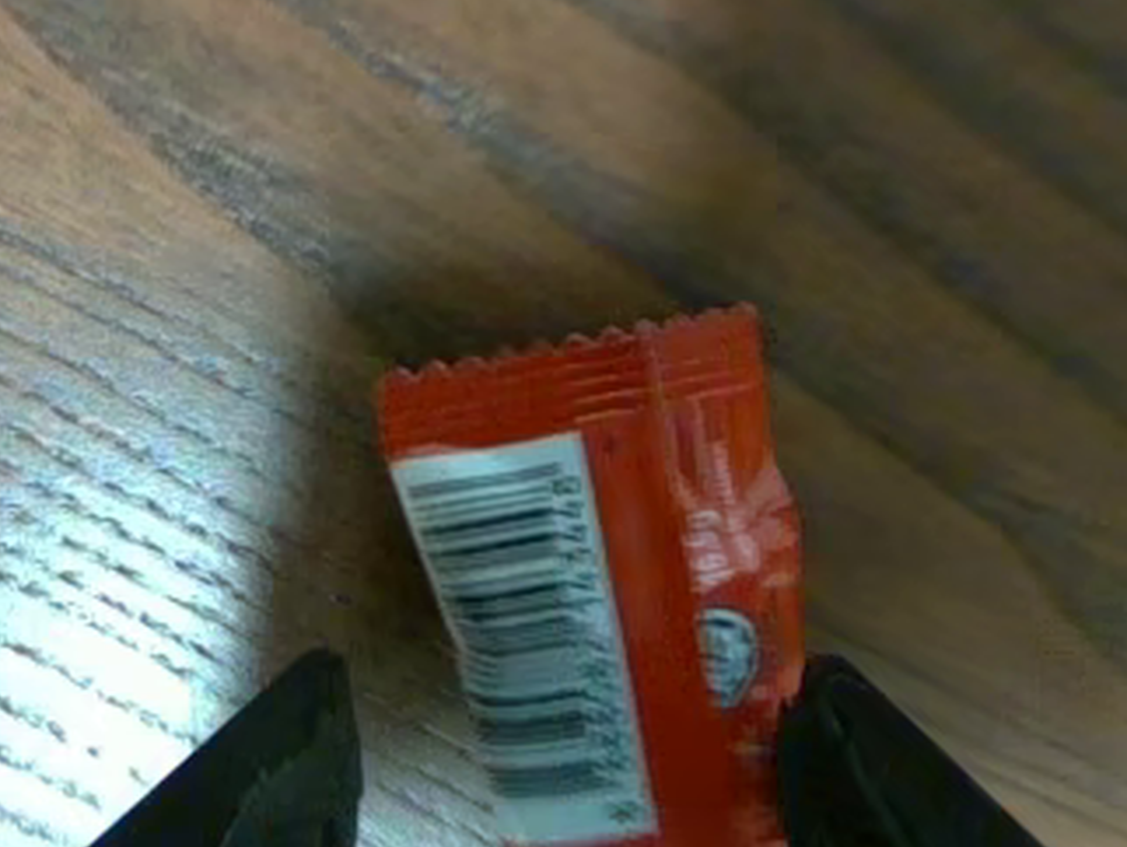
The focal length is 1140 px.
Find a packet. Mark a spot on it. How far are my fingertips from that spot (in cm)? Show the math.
Where the fingertips would meet: at (551, 719), depth ~ 9.5 cm
Packet: at (596, 495), depth ~ 8.8 cm
Ahead = object depth - fingertip depth = 8.8 - 9.5 = -0.7 cm
Right of the fingertips ~ 0.4 cm
Down from the fingertips ~ -2.0 cm
Distance = sqrt(ahead**2 + right**2 + down**2) = sqrt((-0.7)**2 + 0.4**2 + (-2.0)**2) = 2.2 cm
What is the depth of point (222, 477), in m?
0.10
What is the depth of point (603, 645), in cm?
8.9
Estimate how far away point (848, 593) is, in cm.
10.4
